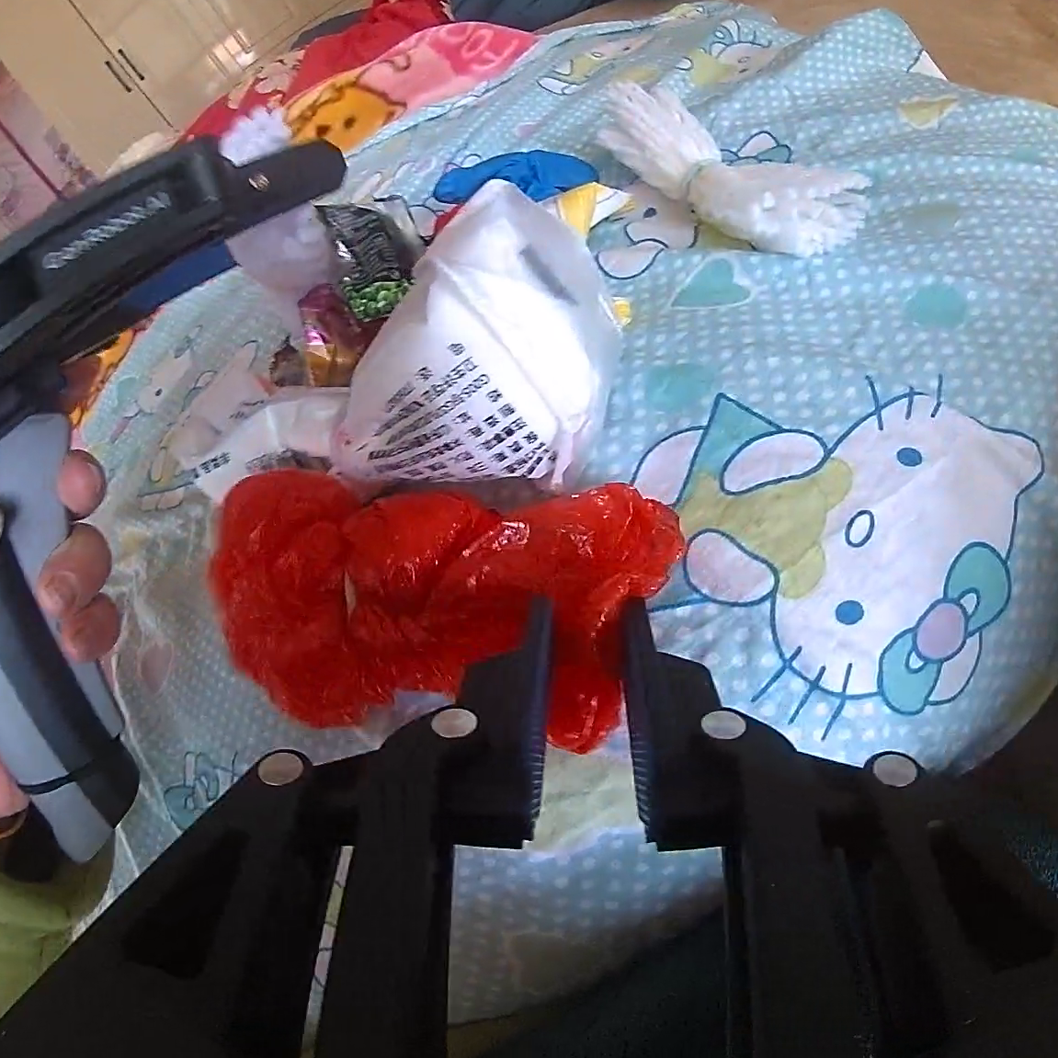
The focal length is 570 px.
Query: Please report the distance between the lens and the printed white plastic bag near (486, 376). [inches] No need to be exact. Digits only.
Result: 5
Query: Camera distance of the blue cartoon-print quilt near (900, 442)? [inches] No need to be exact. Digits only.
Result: 5
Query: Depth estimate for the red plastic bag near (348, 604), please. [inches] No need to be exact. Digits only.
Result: 5
